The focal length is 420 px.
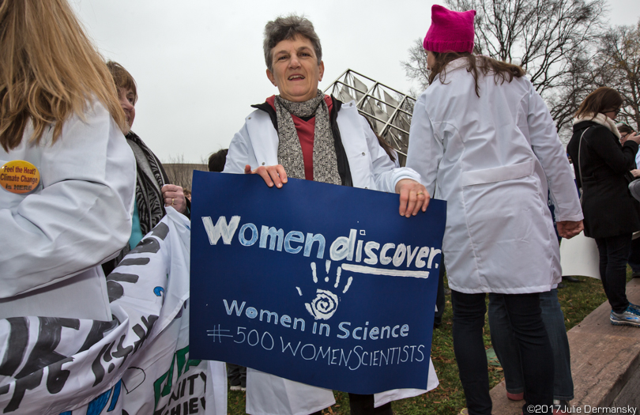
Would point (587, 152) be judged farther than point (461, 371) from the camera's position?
Yes

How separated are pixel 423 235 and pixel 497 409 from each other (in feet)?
4.65

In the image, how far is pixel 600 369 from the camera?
2912mm

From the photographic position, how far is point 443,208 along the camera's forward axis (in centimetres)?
174

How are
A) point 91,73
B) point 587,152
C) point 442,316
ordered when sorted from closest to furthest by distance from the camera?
point 91,73 → point 587,152 → point 442,316

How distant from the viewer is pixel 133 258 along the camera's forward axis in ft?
5.23

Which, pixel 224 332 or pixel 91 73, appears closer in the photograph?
pixel 91 73

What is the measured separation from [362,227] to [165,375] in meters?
0.95

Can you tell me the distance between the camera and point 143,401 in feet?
4.85

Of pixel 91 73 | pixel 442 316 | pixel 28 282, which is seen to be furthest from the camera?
pixel 442 316

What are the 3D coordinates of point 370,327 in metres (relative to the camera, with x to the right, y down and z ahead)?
(0.20, 0.48, 1.68)

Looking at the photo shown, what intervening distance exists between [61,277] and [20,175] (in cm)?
27

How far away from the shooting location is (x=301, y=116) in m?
2.05

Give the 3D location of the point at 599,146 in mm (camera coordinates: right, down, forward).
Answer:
(2355, -513, 3574)

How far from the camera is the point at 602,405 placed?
2516 millimetres

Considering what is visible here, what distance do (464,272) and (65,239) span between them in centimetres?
178

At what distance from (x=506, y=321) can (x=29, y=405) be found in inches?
88.8

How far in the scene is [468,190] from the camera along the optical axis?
6.99 ft

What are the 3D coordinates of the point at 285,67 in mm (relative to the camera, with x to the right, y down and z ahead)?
(-162, -659, 1996)

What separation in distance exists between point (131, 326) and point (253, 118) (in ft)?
3.55

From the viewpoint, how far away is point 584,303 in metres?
5.12

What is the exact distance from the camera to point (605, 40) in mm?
21703

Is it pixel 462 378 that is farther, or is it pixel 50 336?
pixel 462 378
